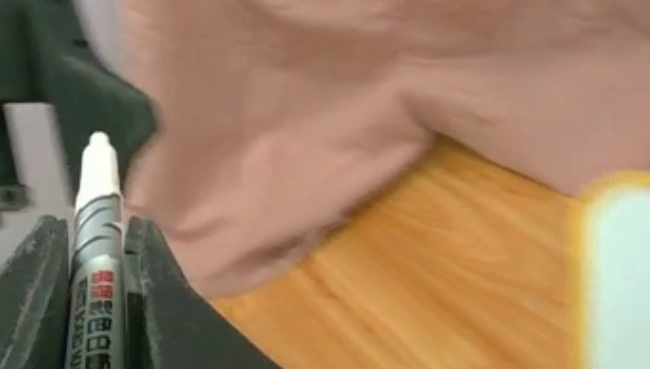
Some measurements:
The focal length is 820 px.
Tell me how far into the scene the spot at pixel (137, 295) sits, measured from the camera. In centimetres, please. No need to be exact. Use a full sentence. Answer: In camera coordinates, the spot at pixel (137, 295) has a depth of 11 cm.
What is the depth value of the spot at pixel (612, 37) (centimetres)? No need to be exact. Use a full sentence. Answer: The camera is separated from the spot at pixel (612, 37) by 83 cm.
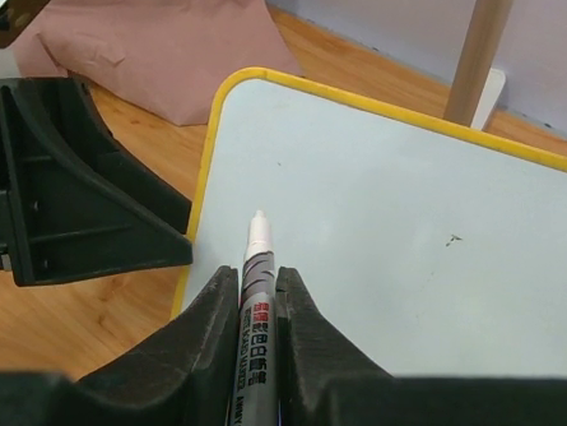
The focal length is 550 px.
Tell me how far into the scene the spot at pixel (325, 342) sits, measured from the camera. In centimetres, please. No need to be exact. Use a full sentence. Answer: In camera coordinates, the spot at pixel (325, 342) has a depth of 9 cm.
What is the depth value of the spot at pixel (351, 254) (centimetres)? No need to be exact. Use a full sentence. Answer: The camera is separated from the spot at pixel (351, 254) by 28 cm.
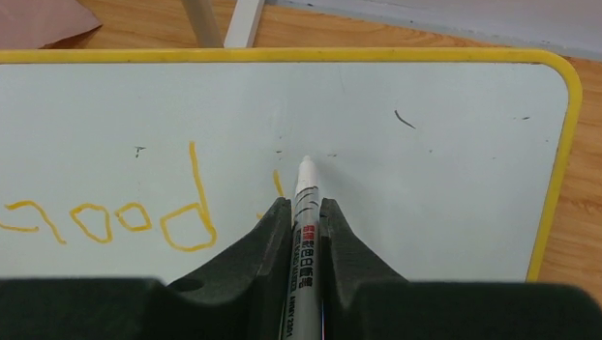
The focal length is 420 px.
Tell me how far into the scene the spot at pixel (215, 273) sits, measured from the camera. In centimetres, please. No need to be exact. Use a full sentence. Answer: In camera coordinates, the spot at pixel (215, 273) has a depth of 8 cm.
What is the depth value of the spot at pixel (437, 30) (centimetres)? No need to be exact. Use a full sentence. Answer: The camera is separated from the spot at pixel (437, 30) by 52 cm.
